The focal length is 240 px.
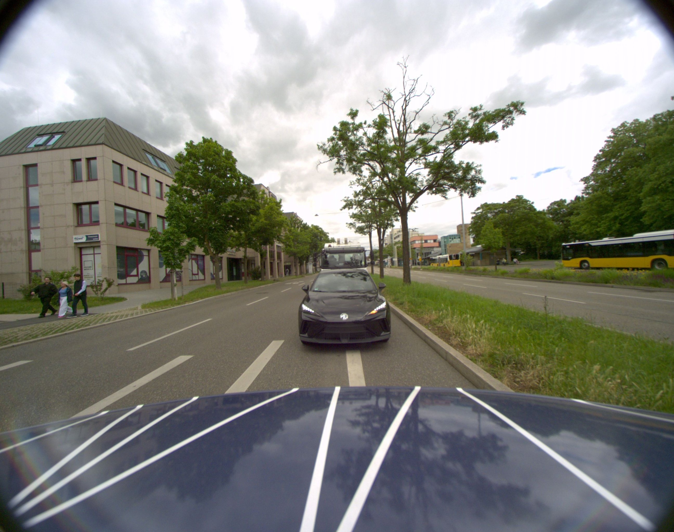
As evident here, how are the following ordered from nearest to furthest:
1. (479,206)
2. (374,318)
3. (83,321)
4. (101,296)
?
(374,318), (83,321), (101,296), (479,206)

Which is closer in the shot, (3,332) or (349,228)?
(3,332)

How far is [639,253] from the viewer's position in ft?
63.3

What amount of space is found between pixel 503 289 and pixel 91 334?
18.1 metres

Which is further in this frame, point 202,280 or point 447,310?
point 202,280

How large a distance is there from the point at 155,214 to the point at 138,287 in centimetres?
672

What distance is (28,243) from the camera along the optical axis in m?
18.0

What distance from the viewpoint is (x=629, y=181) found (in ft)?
74.7

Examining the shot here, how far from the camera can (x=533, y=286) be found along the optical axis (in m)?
15.4

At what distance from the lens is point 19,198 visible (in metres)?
18.0

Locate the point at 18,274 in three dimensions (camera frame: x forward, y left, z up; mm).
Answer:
(17985, 24313, -414)

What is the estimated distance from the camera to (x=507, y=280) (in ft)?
65.2

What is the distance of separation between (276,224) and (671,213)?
109 feet

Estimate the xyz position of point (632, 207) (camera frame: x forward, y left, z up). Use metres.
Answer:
(23.32, -29.00, 6.07)

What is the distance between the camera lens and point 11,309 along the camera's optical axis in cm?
1269

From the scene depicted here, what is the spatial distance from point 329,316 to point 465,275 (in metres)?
29.3

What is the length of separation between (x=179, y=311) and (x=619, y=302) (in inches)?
690

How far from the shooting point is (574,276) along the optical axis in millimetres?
16103

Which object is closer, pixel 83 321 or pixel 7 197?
pixel 83 321

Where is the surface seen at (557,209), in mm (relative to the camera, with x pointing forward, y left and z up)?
(56612, -52304, 14175)

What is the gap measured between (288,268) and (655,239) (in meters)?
50.7

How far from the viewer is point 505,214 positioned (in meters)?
40.5

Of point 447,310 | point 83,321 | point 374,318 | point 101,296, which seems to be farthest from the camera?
point 101,296
